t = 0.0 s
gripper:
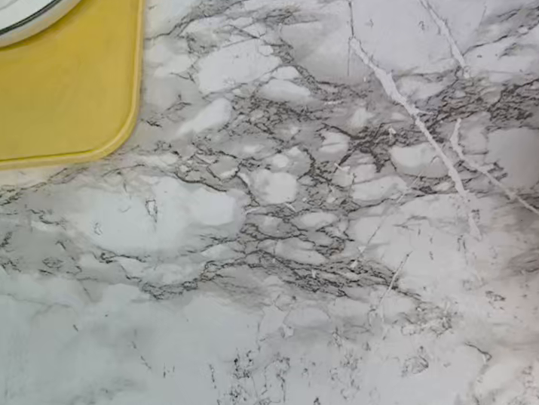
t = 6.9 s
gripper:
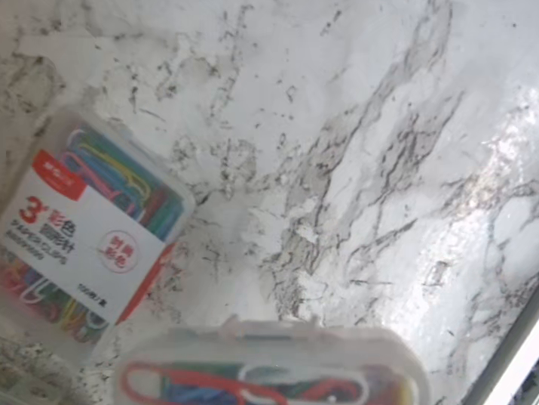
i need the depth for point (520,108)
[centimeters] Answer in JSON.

{"value_cm": 18.4}

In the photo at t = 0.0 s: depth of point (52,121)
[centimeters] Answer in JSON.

{"value_cm": 35.8}

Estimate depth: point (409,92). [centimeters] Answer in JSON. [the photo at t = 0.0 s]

{"value_cm": 33.3}

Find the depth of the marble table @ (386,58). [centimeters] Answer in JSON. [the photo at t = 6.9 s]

{"value_cm": 18.2}

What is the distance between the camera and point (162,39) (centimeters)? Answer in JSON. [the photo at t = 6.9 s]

{"value_cm": 18.2}

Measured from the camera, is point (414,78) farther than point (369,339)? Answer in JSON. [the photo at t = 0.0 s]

{"value": true}

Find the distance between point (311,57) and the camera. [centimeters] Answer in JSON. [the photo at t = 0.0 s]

{"value_cm": 35.4}

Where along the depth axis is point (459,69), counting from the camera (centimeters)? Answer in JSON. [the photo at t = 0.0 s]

{"value_cm": 33.5}

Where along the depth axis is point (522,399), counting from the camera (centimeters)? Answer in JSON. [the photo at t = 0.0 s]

{"value_cm": 24.9}

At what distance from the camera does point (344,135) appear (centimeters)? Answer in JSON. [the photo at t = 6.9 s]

{"value_cm": 18.4}

